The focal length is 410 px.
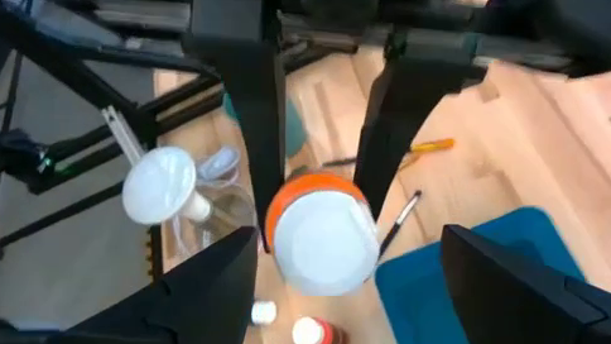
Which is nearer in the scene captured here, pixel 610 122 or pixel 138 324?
pixel 138 324

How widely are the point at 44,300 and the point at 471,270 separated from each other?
2191mm

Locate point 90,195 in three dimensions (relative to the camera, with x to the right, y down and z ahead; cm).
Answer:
(-104.9, 11.4, 203.5)

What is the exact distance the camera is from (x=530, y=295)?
0.223ft

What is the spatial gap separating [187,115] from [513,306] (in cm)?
71.8

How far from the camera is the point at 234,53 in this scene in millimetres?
126

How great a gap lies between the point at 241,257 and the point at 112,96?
0.65 m

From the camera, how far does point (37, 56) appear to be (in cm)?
55.8

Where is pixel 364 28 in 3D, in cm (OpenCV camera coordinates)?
(2.0, -4.8, 13.8)

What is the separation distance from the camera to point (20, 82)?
9.266ft

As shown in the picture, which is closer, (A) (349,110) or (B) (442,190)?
(B) (442,190)

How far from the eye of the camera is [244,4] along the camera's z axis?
0.13 metres

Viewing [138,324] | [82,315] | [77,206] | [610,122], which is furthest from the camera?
[77,206]

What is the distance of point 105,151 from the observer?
0.75 m

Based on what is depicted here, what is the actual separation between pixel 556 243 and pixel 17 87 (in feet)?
10.92

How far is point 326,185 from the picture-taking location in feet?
0.36

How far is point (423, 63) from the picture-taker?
4.88 inches

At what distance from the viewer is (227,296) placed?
0.253 feet

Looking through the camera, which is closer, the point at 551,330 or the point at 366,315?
the point at 551,330

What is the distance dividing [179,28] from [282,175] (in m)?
0.06

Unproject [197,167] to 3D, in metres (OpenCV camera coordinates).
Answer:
(-0.177, -0.007, 0.686)

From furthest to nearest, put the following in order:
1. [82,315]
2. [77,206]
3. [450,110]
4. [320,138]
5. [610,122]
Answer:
[77,206] → [82,315] → [320,138] → [450,110] → [610,122]

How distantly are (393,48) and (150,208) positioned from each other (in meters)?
0.39
